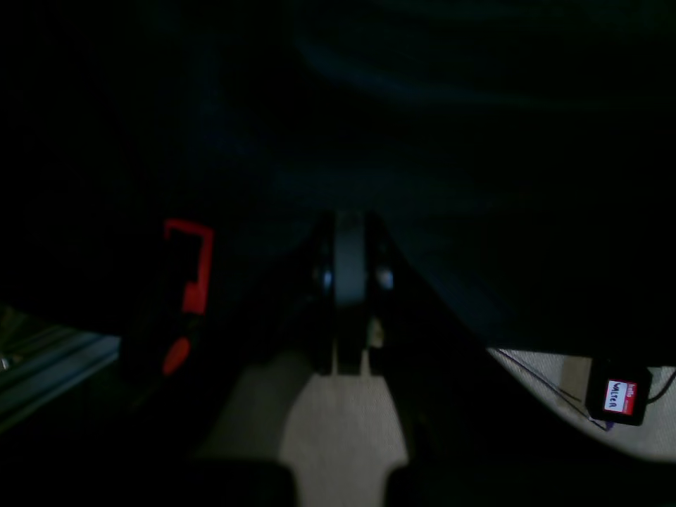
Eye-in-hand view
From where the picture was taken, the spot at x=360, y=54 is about 0.173m away.
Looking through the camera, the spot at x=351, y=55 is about 0.174m away.
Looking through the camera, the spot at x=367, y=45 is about 0.171m away.
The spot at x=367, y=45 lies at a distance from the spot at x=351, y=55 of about 0.008m.
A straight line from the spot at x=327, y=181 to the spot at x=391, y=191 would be 0.032m long.
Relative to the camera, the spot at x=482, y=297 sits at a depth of 0.187m.
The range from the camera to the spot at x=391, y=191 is 0.185m.
